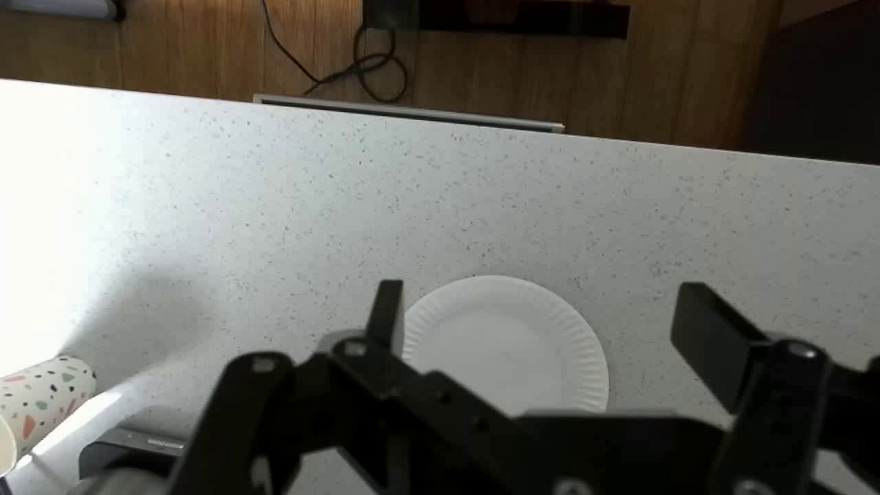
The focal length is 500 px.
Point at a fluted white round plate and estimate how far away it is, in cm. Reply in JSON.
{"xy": [496, 332], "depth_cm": 49.9}
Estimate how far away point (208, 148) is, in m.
0.484
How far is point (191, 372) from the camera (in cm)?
54.8
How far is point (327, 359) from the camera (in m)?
0.115
